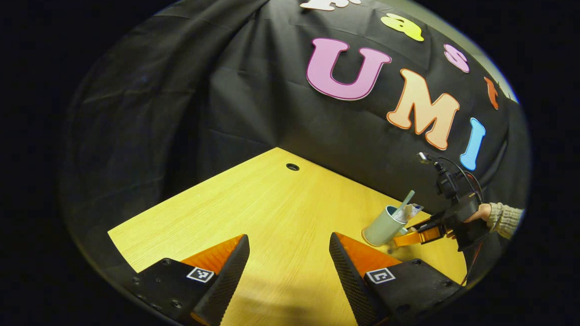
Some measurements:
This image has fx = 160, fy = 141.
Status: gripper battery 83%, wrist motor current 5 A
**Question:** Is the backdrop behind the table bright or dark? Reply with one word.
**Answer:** Dark

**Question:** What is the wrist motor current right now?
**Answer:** 5 A

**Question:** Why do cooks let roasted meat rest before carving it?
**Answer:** Resting helps the meat hold on to its juices when it is cut.

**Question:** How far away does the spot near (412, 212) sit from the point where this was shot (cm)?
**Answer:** ~26.6 centimeters

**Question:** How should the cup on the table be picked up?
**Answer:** Gently by its sides, kept upright

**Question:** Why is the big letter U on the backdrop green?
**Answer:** It isn't green; it's pinkish-purple.

